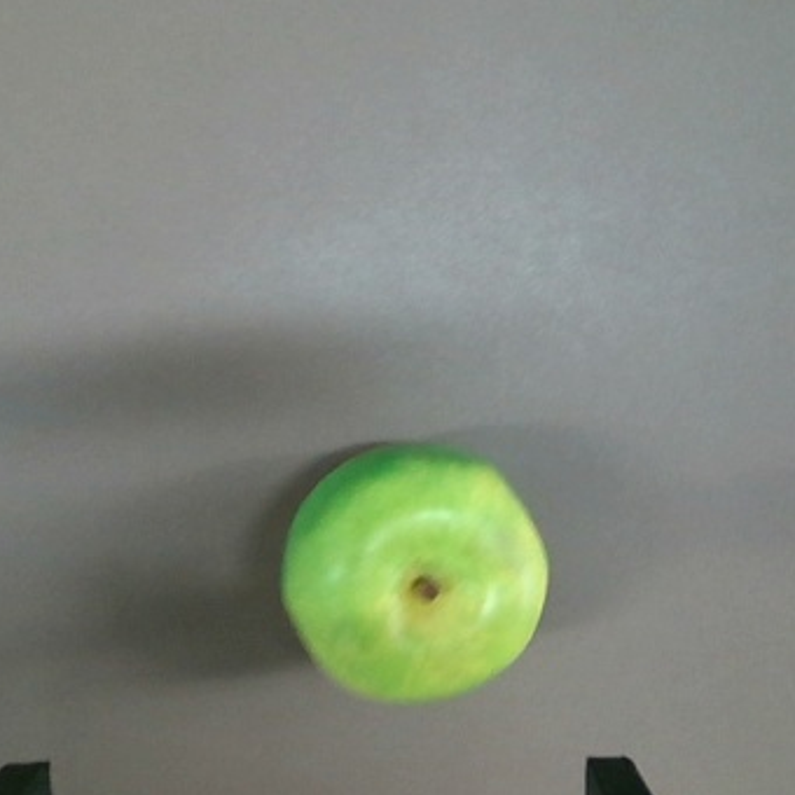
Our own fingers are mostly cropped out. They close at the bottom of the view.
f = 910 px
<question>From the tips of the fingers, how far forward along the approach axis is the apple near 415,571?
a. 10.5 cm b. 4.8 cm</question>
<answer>a. 10.5 cm</answer>
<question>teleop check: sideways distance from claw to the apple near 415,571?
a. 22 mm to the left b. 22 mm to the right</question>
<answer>b. 22 mm to the right</answer>
